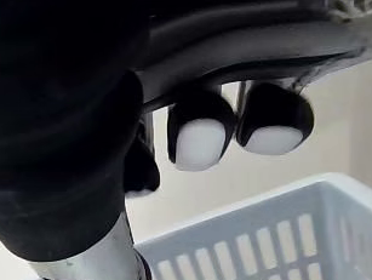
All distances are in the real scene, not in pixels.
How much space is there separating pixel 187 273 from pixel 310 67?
9.78 inches

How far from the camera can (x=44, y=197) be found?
67 millimetres

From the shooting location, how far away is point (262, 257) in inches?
12.40

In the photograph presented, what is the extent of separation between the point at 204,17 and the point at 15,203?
0.052 metres

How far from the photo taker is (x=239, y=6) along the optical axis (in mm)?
83

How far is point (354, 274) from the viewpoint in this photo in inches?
10.95

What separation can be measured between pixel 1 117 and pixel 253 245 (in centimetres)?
28.9

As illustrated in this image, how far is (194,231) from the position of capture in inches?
12.15

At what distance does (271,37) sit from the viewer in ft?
0.317

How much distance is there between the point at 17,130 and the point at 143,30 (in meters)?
0.026

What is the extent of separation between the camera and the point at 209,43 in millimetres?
89

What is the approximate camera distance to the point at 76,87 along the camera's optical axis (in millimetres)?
59

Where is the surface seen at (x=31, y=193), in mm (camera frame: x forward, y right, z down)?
(66, -29, 10)

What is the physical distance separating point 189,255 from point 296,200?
0.099 metres

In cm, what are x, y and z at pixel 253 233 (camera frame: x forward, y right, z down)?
(31.0, 5.7, 7.9)

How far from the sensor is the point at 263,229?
31.2 cm

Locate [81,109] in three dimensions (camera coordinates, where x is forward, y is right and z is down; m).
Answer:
(0.062, -0.018, -0.005)
